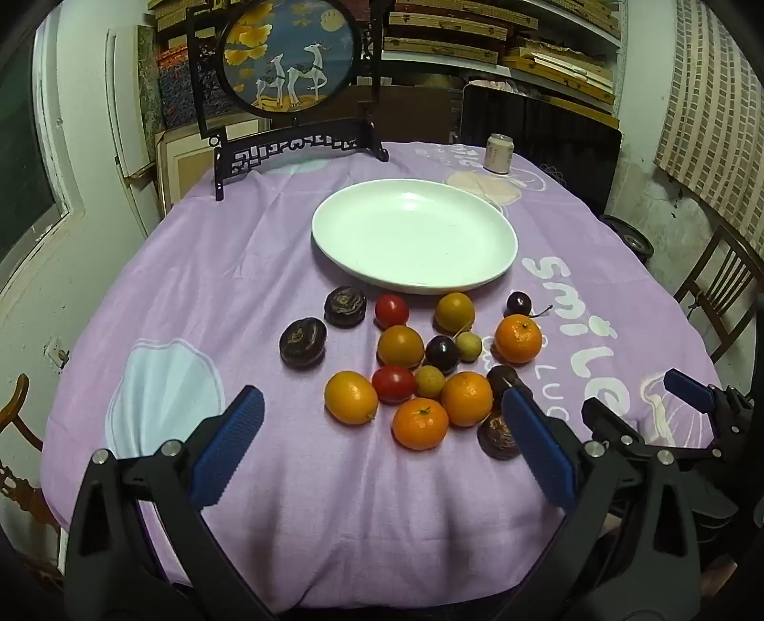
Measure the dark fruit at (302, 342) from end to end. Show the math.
Actual span ≈ 4.0 cm
Opposite edges: (302, 318), (302, 367)
Span in pixels = 367 − 318 = 49 px
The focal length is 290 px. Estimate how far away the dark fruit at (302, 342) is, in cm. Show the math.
Distance = focal length × actual span ÷ span in pixels = 290 × 4.0 ÷ 49 = 23.7 cm
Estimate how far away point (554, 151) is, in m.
1.12
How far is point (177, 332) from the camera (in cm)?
24.8
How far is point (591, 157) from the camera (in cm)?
111.6
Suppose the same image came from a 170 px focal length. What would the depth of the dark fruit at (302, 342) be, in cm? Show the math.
Distance = focal length × actual span ÷ span in pixels = 170 × 4.0 ÷ 49 = 13.9 cm
